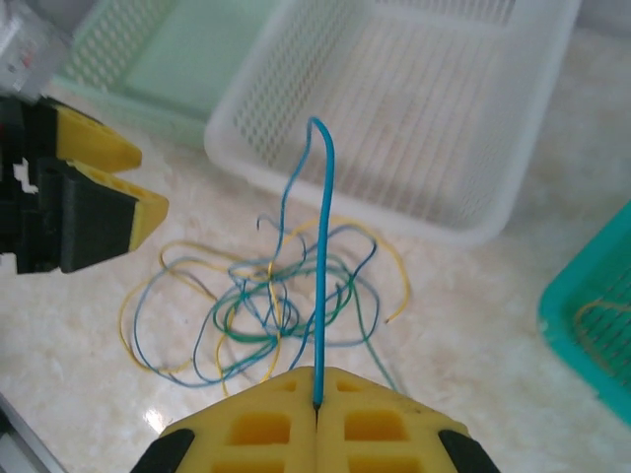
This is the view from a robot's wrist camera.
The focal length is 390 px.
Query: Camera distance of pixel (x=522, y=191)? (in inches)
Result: about 15.5 inches
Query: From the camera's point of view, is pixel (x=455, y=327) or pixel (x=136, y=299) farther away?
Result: pixel (x=136, y=299)
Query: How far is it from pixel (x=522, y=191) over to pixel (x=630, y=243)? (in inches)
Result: about 4.0 inches
